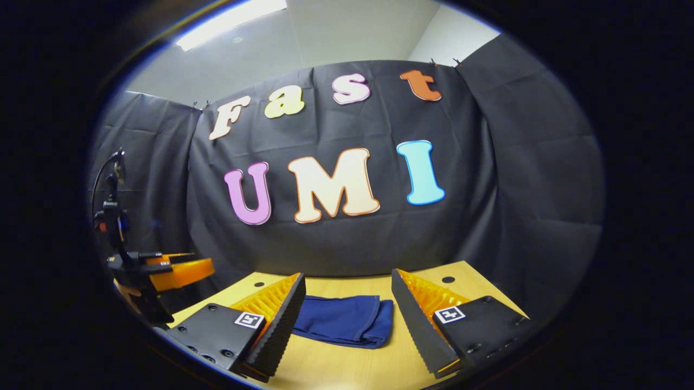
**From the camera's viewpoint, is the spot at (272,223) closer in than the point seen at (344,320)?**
no

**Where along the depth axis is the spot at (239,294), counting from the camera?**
56.2 cm

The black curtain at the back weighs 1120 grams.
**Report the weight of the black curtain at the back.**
The black curtain at the back weighs 1120 grams.

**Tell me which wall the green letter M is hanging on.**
The M is cream, not green.

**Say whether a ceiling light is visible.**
Yes, it is.

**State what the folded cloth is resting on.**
The folded cloth is on the wooden table.

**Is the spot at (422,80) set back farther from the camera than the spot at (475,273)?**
yes

